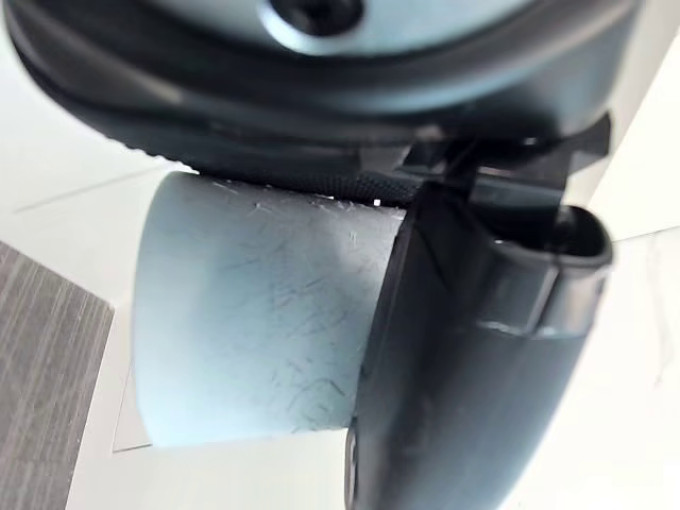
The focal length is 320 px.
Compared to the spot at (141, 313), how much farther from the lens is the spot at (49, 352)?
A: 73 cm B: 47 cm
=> A: 73 cm
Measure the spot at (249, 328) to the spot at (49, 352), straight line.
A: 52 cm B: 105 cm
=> B: 105 cm
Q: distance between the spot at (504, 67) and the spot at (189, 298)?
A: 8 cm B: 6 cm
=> A: 8 cm
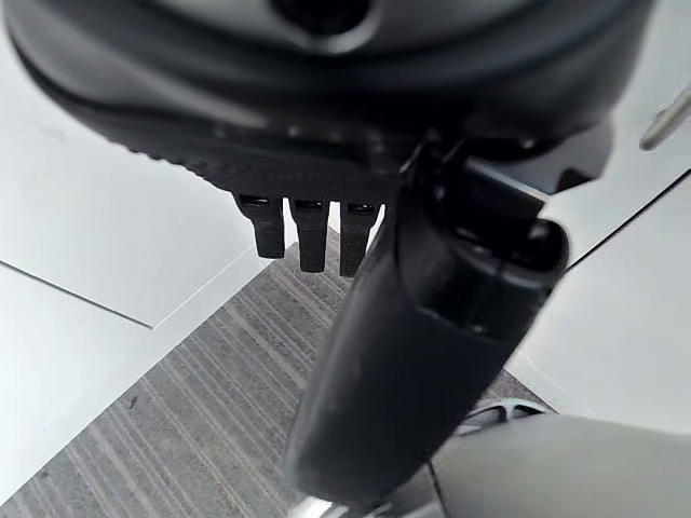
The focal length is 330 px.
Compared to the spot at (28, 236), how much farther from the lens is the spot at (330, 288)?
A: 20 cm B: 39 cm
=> B: 39 cm
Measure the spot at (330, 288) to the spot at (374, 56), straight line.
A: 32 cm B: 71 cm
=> B: 71 cm
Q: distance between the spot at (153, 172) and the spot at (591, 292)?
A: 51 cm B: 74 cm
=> A: 51 cm
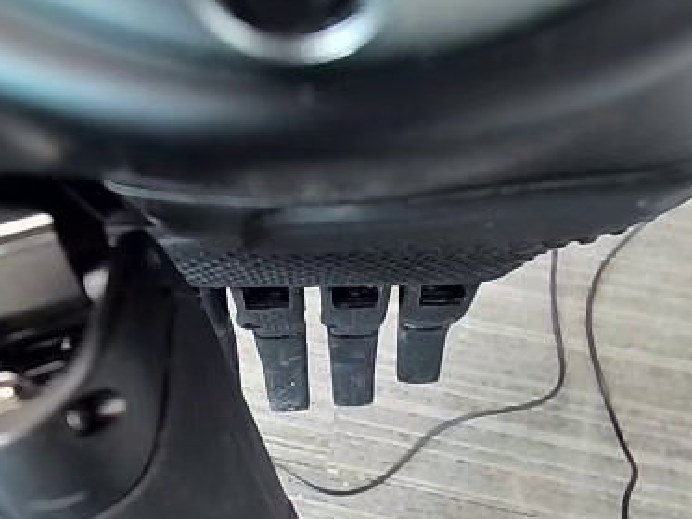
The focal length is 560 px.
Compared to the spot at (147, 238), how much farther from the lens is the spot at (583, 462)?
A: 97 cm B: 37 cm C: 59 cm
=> C: 59 cm
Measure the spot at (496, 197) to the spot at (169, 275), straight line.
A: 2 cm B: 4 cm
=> B: 4 cm
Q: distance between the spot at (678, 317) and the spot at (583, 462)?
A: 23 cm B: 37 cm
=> A: 23 cm
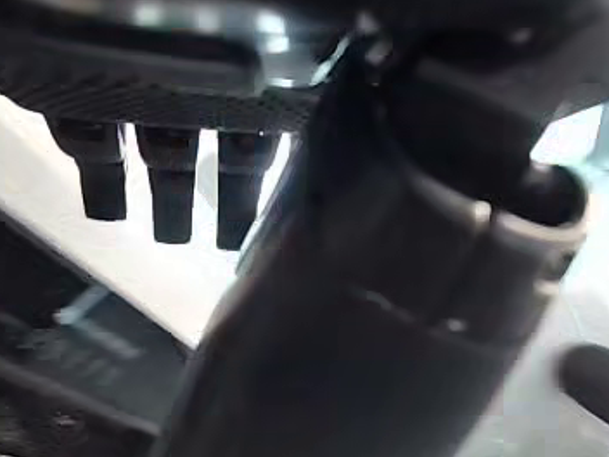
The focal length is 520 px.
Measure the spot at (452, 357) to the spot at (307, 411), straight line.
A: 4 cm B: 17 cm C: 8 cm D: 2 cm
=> D: 2 cm
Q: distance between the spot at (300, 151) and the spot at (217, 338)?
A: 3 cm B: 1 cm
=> A: 3 cm
